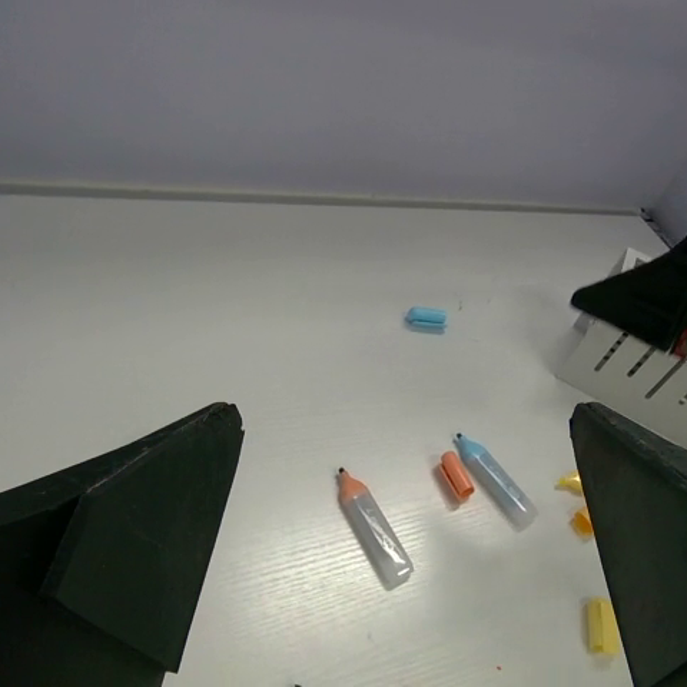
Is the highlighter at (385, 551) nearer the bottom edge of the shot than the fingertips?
yes
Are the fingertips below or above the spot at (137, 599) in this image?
above
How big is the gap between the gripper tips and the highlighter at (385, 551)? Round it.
31 cm
